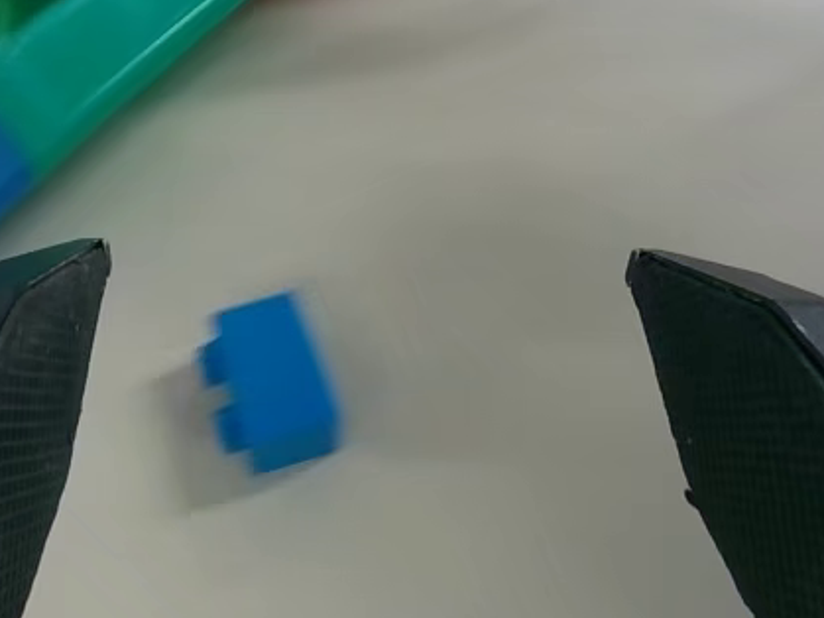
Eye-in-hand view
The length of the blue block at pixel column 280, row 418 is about 0.035 metres.
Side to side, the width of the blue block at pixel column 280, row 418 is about 0.020 metres.
